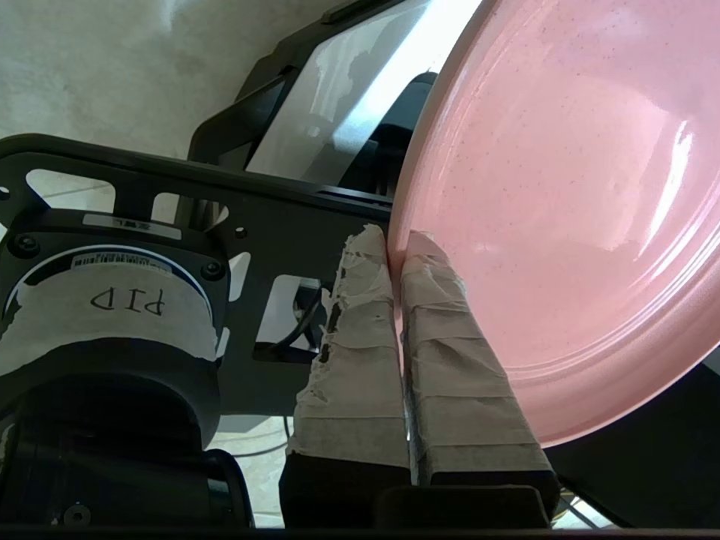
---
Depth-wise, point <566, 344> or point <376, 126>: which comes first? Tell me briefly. Point <566, 344>, I think.
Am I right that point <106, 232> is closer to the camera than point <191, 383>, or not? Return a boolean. false
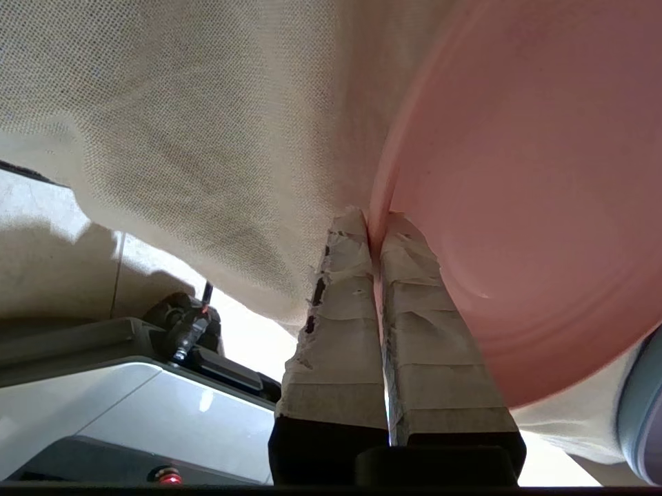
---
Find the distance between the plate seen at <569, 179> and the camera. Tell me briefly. 178 millimetres or so.
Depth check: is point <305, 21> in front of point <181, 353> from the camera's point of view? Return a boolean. true
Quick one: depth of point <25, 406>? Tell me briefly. I'd say 374 millimetres.
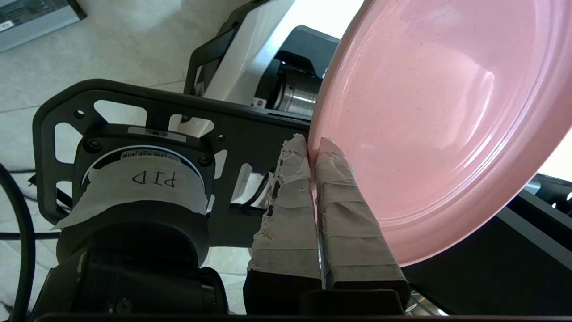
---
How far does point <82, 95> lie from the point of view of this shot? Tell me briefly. Around 197 millimetres.
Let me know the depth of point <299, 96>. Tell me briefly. 692 millimetres, roughly.
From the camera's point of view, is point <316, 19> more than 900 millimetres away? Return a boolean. false
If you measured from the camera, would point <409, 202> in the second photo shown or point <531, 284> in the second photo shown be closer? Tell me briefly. Point <409, 202> in the second photo shown.
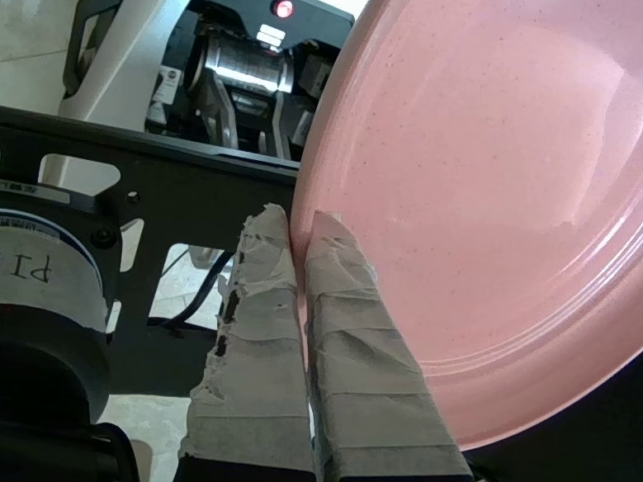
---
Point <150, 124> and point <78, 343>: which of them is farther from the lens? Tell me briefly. point <150, 124>
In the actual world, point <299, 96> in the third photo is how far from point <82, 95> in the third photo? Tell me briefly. Looks like 536 millimetres.
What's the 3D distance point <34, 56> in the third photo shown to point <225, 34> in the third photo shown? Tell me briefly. I'd say 492 millimetres.
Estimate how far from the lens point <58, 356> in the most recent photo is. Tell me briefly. Depth: 166 millimetres.
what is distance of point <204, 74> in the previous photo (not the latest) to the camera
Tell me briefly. Roughly 607 millimetres from the viewpoint.
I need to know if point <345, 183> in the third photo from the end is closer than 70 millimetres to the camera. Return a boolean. false
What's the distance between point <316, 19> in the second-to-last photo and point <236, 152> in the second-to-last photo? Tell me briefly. Close to 416 millimetres.
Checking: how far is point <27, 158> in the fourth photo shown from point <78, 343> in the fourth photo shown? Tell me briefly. Straight line: 92 millimetres.
